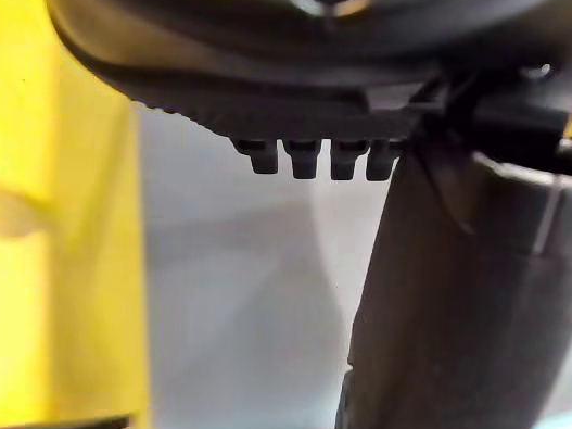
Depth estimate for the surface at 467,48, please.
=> 0.041 meters
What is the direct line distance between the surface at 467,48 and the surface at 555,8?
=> 0.011 meters
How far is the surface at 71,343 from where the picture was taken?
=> 0.255 meters
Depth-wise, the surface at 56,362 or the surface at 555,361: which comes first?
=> the surface at 555,361
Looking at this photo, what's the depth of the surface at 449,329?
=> 0.049 meters
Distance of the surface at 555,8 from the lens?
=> 0.037 meters
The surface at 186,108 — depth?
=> 0.063 meters
